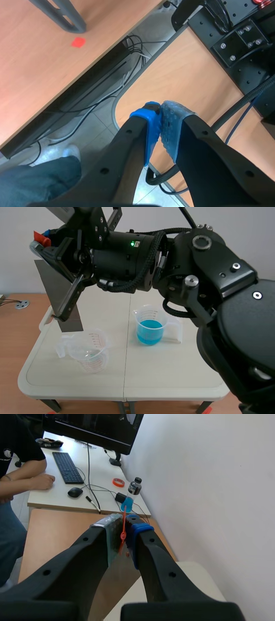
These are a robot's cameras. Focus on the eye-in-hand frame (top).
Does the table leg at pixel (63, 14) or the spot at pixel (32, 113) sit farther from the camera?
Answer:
My answer is the spot at pixel (32, 113).
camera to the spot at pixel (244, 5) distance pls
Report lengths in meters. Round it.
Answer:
I'd estimate 0.39 m.
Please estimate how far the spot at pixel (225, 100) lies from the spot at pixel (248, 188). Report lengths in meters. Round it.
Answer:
My estimate is 0.38 m.
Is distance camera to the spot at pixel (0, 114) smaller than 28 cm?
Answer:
no
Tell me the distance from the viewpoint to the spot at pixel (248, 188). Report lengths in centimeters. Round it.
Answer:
It's 6 cm away.
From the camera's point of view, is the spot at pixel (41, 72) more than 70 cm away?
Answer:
no
